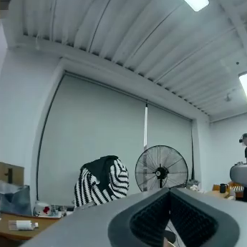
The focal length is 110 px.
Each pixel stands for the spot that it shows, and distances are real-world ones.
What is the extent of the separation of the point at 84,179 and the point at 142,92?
1.82 m

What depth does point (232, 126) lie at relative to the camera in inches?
85.54

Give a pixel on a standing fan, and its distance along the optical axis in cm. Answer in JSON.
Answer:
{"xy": [161, 167], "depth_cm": 130.8}

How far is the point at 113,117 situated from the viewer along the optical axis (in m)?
2.00

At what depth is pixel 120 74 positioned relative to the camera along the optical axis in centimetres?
198.6

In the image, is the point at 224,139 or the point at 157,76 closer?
the point at 157,76

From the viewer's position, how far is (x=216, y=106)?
237.8 cm

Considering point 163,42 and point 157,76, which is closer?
point 163,42

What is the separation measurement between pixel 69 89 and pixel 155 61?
1532 mm

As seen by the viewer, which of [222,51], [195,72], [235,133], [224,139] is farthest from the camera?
[224,139]

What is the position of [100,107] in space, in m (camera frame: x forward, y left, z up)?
(1.970, 0.399, 0.283)

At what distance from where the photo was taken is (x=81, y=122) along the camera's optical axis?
1.77 meters

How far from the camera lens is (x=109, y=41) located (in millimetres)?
1588

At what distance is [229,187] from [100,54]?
12.472ft

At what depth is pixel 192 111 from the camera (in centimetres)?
266.4

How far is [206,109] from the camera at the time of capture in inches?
106.16

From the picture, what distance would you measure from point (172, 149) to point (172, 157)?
109 mm

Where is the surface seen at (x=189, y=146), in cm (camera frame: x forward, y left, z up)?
(255.2, -179.2, -62.9)
